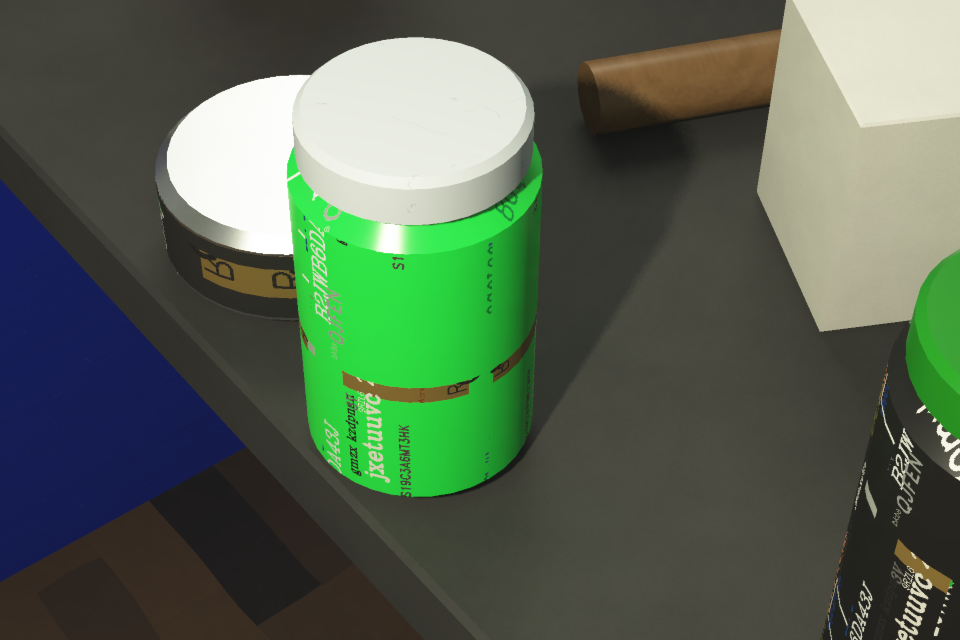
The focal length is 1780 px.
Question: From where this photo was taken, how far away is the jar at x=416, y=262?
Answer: 42.4 centimetres

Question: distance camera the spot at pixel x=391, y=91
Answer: 43.4 centimetres

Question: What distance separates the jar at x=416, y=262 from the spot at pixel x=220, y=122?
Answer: 15.4 centimetres

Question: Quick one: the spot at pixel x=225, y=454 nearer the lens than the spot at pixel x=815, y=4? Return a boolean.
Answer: False

